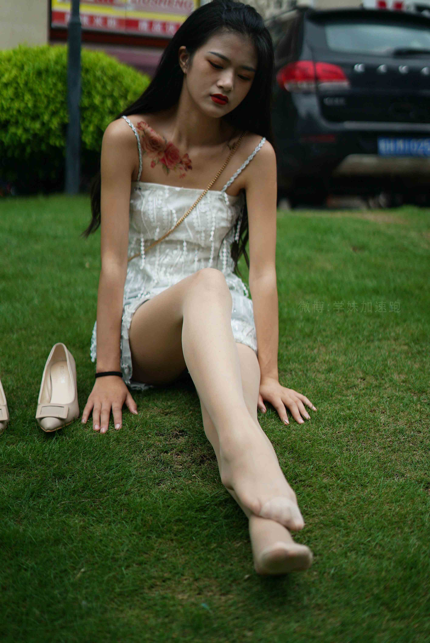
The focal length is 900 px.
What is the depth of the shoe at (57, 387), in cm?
181.0
